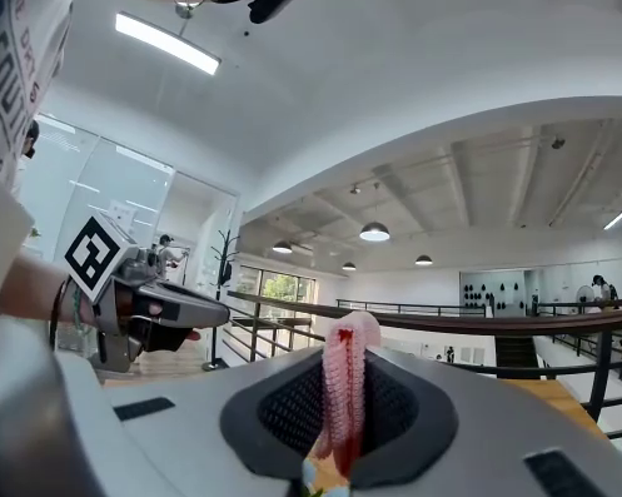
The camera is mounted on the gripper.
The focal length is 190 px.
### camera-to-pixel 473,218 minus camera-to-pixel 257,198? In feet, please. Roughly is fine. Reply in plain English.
The difference in camera distance, pixel 473,218 minus pixel 257,198, is 5 ft.

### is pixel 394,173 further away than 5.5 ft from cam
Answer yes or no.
yes

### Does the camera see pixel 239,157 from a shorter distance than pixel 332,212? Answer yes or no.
yes

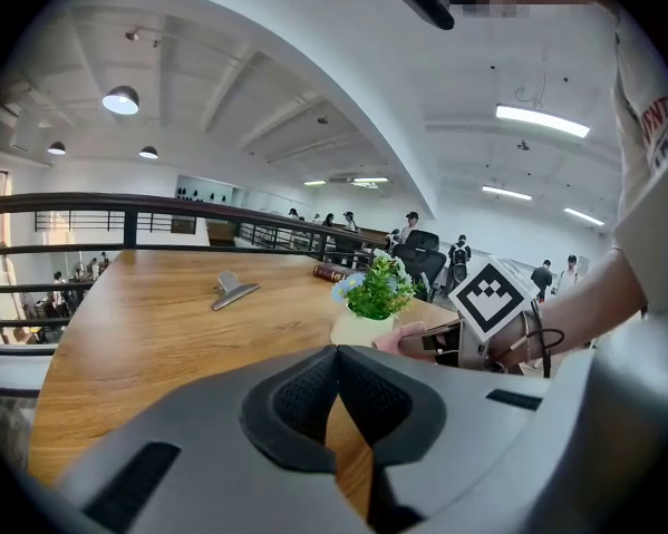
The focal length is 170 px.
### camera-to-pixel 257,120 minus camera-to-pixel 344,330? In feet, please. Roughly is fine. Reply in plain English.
The difference in camera distance, pixel 257,120 minus pixel 344,330, is 10 ft.

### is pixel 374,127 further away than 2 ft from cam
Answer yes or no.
yes

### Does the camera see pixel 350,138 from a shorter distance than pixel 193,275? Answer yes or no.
no

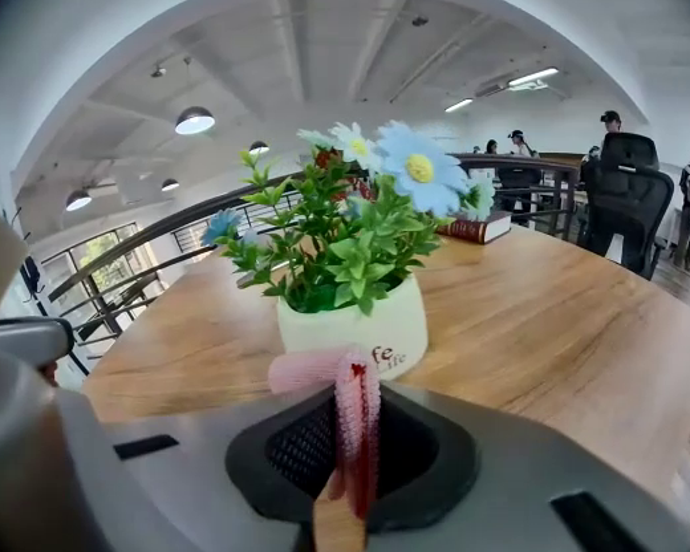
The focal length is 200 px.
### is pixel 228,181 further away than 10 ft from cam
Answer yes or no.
yes

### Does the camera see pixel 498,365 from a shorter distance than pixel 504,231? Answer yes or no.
yes

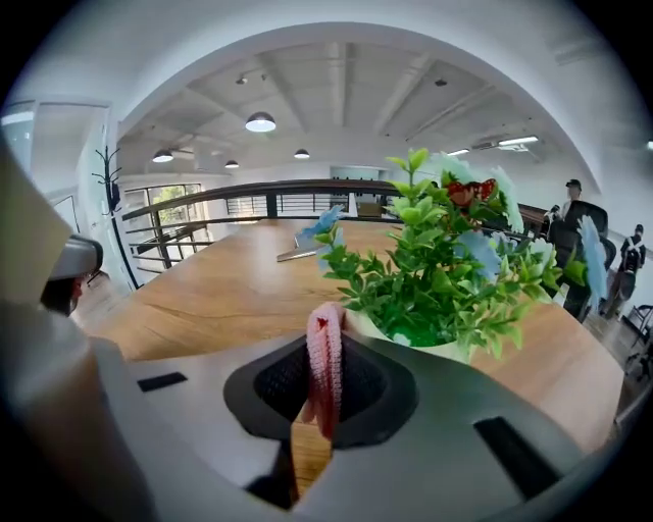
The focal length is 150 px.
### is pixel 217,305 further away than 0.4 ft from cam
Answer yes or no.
yes

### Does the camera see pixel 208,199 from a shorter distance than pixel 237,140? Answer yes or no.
yes

